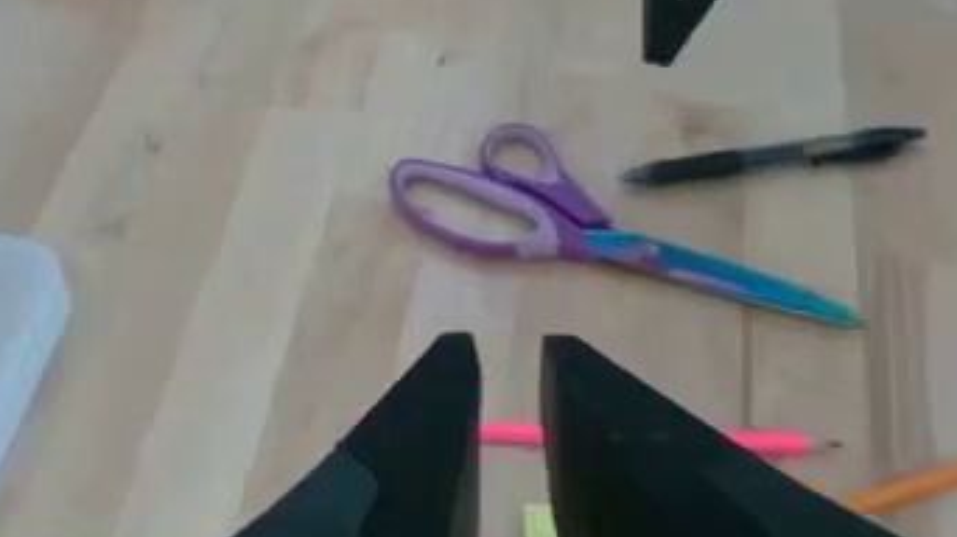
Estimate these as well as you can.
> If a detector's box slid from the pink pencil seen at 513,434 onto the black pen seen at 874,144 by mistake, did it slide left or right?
Right.
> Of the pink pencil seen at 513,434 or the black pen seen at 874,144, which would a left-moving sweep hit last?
The pink pencil.
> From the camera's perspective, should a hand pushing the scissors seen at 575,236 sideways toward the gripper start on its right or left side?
Right.
